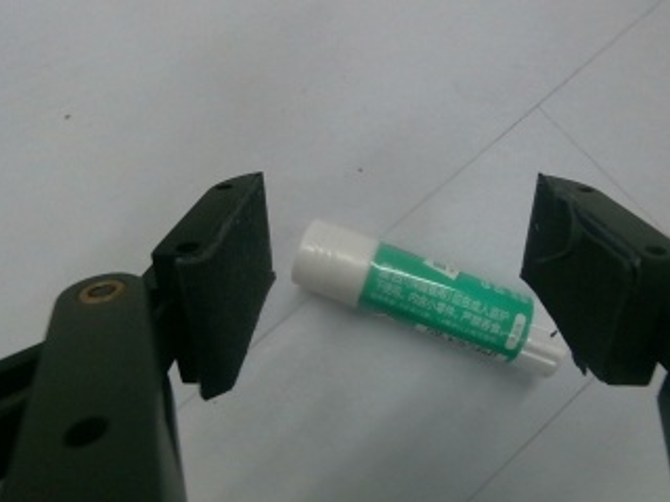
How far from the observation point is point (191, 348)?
0.269ft

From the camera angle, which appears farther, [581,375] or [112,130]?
[112,130]

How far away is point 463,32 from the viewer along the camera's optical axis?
191 millimetres

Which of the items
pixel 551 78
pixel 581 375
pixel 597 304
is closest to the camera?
pixel 597 304

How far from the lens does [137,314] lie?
71mm

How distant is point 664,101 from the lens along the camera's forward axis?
0.176 metres

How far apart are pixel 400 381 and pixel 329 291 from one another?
44 millimetres

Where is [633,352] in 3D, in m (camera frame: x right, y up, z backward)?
(0.054, -0.018, -0.078)

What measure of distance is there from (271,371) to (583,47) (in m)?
0.184

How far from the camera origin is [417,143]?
0.603ft

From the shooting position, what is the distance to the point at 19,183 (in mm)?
195

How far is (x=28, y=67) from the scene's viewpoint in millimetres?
206

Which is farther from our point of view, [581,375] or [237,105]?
[237,105]

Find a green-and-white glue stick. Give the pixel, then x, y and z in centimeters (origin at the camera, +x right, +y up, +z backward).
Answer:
[428,308], at (3.1, -1.9, -14.9)

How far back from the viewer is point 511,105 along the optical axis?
0.183 m

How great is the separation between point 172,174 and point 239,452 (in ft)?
0.366

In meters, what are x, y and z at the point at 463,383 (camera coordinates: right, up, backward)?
(0.047, -0.049, -0.164)

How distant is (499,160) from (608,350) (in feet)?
0.380
